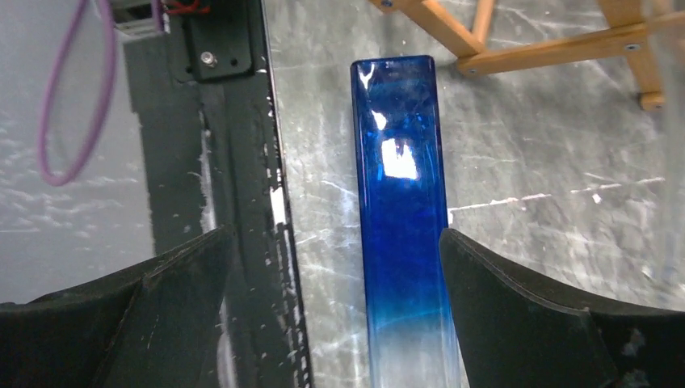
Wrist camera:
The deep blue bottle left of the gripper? Nope
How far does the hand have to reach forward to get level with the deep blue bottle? Around 7.2 centimeters
